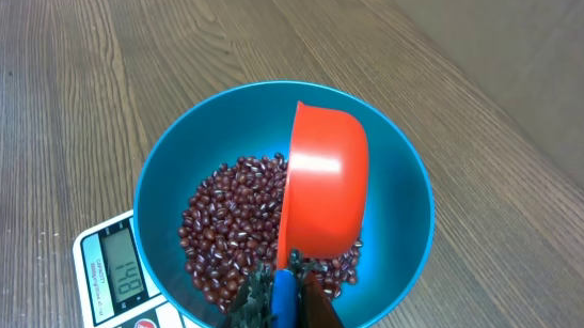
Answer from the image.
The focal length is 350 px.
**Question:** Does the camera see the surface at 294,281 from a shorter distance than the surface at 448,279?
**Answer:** yes

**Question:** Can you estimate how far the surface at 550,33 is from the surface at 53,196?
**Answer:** 46.9 cm

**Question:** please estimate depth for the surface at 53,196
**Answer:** 29.7 cm

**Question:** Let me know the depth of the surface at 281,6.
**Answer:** 47.4 cm

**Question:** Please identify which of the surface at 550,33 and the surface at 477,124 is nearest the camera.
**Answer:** the surface at 550,33

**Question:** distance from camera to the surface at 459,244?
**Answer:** 29.4 cm

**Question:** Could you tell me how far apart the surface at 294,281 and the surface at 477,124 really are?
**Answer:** 36.0 cm

